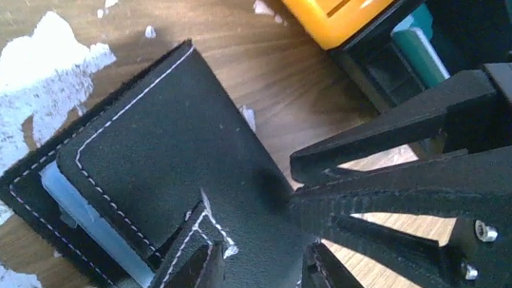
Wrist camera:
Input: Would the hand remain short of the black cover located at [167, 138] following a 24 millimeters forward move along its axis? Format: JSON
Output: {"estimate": true}
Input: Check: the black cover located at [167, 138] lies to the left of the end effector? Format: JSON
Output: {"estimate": true}
